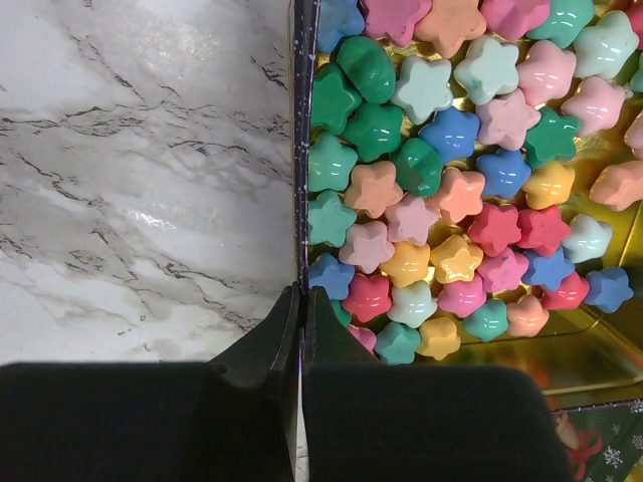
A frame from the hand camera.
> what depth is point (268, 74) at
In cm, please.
Around 15.0 centimeters.
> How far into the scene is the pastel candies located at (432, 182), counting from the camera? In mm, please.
Depth: 153 millimeters.
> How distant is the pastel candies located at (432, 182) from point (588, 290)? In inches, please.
Looks like 4.4 inches.
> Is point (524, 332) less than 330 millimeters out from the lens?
Yes
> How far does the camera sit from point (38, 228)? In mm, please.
I'd estimate 161 millimeters.
